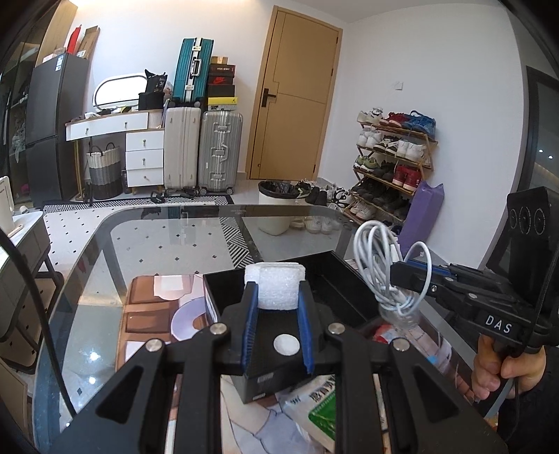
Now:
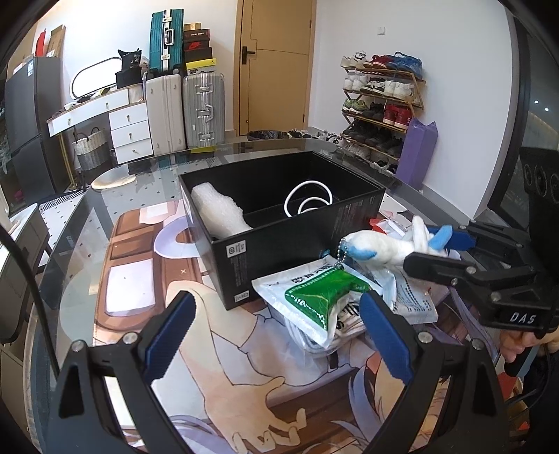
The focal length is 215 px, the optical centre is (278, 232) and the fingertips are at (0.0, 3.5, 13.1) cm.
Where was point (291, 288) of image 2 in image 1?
[314, 409]
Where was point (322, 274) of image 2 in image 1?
[334, 392]
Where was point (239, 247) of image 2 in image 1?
[268, 376]
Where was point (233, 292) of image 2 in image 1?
[254, 395]
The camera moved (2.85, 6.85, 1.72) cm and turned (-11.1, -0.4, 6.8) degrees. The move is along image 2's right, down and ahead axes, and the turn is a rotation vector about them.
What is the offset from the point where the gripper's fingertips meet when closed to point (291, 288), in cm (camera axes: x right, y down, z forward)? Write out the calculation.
Match in image 1: (314, 409)
Lens distortion: too large to triangulate
Depth ≈ 13.4 cm
Right of the camera = (x - centre x) * depth / focal length = (291 - 278) * 13.4 / 215 = 0.8 cm
Down from the camera = (y - centre y) * depth / focal length = (288 - 232) * 13.4 / 215 = 3.5 cm
From the fingertips = (right, down, depth) - fingertips = (0.8, 3.5, 13.4) - (0.0, 3.5, 13.1) = (0.8, 0.0, 0.3) cm
Between the fingers? yes
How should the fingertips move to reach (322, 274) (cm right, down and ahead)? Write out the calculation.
Match in image 1: (334, 392)
Lens distortion: too large to triangulate
Depth ≈ 14.7 cm
Right of the camera ≈ 3.1 cm
Down from the camera ≈ 3.0 cm
From the fingertips = (right, down, depth) - fingertips = (3.1, 3.0, 14.7) - (0.0, 3.5, 13.1) = (3.1, -0.5, 1.6) cm
Between the fingers? no
